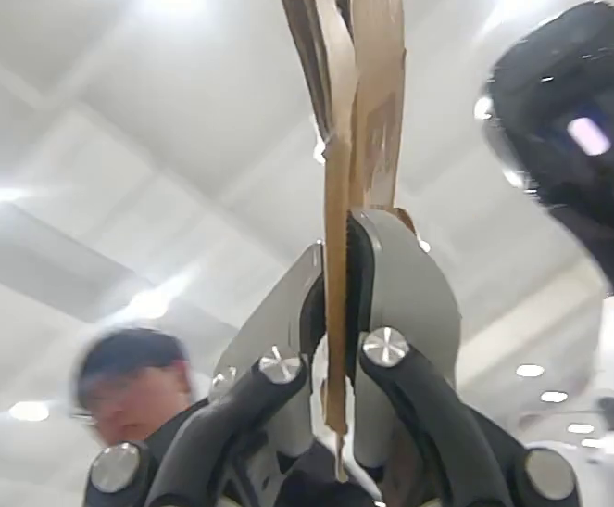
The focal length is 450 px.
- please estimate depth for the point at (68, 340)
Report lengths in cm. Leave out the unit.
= 437.4
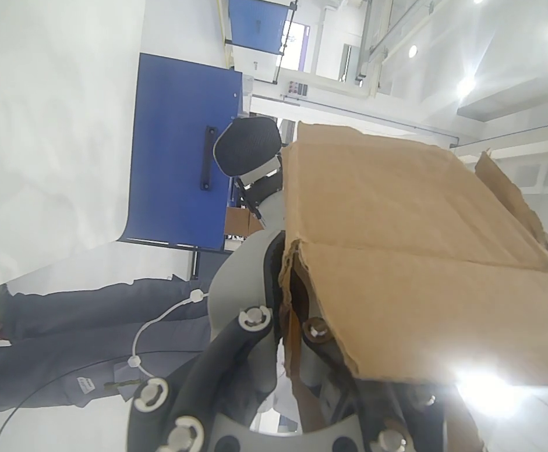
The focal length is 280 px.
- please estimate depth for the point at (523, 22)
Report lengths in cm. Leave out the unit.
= 374.4
